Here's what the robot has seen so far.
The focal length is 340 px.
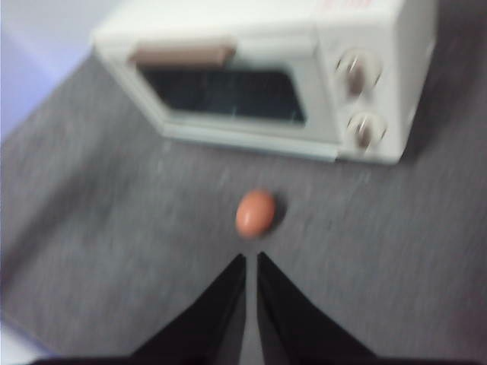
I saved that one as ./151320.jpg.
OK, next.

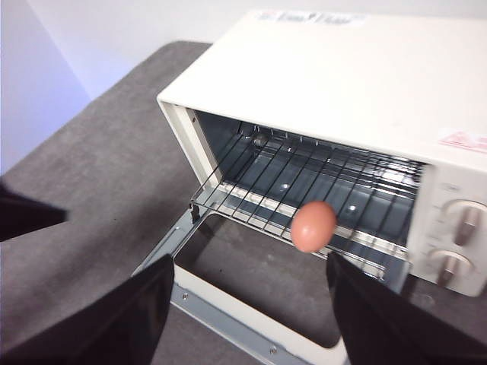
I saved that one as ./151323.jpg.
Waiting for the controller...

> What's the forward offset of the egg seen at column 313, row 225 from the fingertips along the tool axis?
9 inches
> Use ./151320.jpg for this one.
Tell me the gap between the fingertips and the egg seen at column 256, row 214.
10 inches
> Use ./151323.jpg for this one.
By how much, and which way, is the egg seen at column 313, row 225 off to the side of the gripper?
right by 3 inches
